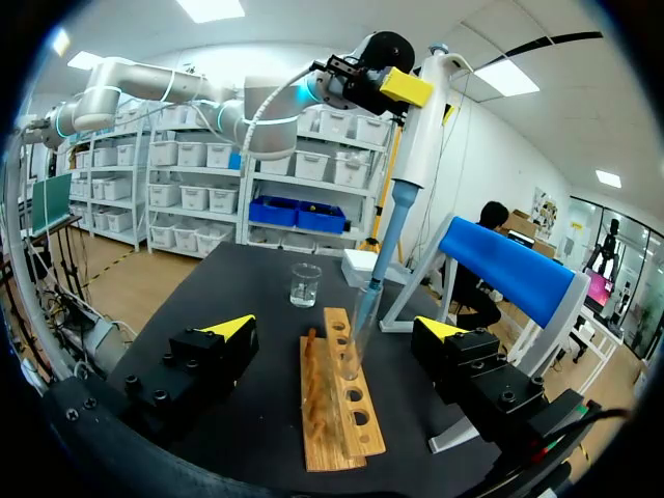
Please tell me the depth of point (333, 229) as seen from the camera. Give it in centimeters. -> 190 cm or so.
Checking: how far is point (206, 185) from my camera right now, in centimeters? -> 205 cm, roughly.
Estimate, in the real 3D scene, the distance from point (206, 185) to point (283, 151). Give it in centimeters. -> approx 219 cm
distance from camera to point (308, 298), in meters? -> It's roughly 0.47 m from the lens.
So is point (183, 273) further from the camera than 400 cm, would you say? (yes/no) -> No
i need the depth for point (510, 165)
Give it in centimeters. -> The camera is 252 cm from point (510, 165).
